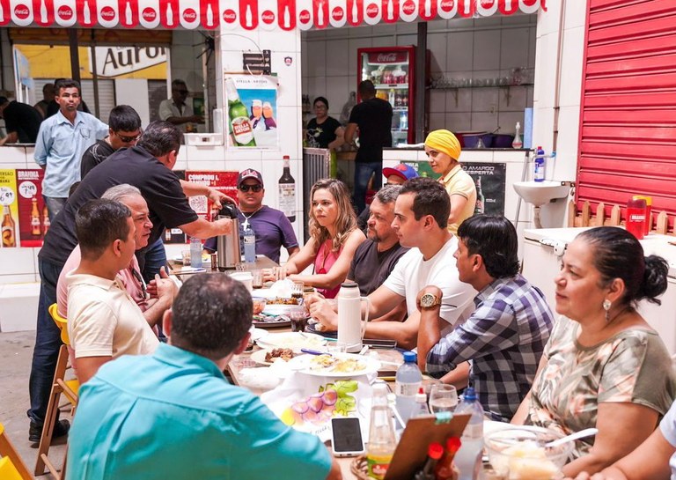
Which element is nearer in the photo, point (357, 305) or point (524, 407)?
point (524, 407)

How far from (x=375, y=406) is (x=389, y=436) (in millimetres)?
85

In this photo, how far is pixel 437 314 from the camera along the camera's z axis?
8.73 ft

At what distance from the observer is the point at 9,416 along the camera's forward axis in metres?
4.21

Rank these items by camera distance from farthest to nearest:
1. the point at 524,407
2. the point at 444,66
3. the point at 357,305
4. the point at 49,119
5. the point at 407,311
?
1. the point at 444,66
2. the point at 49,119
3. the point at 407,311
4. the point at 357,305
5. the point at 524,407

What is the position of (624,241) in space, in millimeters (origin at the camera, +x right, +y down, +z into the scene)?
(826, 5, 1973)

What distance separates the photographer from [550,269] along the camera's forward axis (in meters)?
4.60

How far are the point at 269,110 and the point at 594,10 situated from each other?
3.10 metres

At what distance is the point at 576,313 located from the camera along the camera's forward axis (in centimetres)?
202

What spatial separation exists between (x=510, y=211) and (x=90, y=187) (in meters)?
4.09

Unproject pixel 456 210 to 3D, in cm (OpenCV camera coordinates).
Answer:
(83, -20, 480)

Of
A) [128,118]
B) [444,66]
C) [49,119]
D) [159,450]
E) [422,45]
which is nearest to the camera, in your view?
[159,450]

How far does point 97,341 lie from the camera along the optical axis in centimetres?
237

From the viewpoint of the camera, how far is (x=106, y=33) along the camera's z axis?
346 inches

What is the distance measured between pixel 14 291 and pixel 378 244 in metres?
3.94

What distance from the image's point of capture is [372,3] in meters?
6.57

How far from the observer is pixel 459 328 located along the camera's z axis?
8.17 ft

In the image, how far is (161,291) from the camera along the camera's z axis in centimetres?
301

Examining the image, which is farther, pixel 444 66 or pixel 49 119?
pixel 444 66

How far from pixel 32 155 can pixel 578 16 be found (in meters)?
5.05

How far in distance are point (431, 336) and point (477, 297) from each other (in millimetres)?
229

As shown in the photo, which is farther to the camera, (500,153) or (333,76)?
(333,76)

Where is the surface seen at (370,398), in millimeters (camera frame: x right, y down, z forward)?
(105, 519, 2240)
